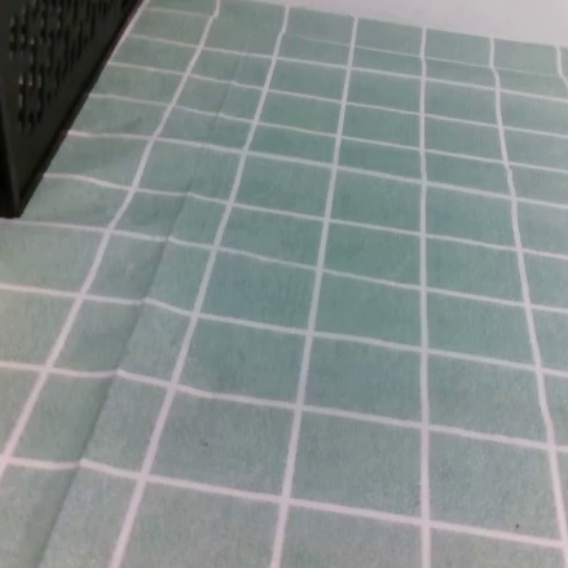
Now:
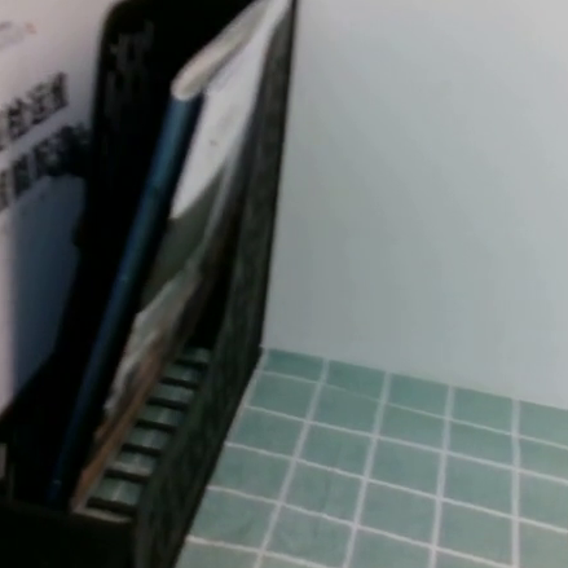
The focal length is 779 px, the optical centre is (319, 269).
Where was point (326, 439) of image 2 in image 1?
[221, 60]
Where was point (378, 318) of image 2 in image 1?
out of view
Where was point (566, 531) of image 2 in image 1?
[473, 126]
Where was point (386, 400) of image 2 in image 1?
[284, 31]
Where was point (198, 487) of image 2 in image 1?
[77, 83]
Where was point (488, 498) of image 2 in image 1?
[394, 104]
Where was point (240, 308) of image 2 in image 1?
out of view
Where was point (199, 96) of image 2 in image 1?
out of view
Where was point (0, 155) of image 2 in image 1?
out of view
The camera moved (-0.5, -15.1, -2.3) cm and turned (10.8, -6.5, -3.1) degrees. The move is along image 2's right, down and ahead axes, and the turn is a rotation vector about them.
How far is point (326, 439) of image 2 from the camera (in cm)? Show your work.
Match in image 1: (221, 60)
Lens distortion: small
Without the rotation = (221, 60) rotated by (-10.8, 6.5, 3.1) degrees = (319, 210)
Disparity in y = 210 - 439 = -229 px
Pixels from centre = 210 - 269 = -59 px
Depth = (focal length * move down - pixels from centre * move ahead) / disparity = (779 * (-15.1) - (-59) * (-2.3)) / (-229) = (-11762.9 - 135.7) / (-229) = -11898.6 / (-229) = 52.0 cm
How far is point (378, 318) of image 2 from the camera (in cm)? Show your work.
Match in image 1: out of view, so can't triangulate
Depth by eye ≈ 56.2 cm
